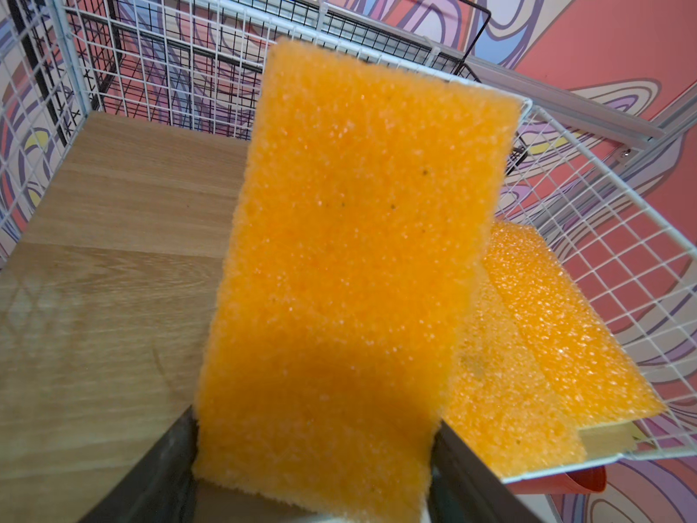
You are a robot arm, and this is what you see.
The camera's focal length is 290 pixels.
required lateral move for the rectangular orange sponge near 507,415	Right.
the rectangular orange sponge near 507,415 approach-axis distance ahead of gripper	1.7 cm.
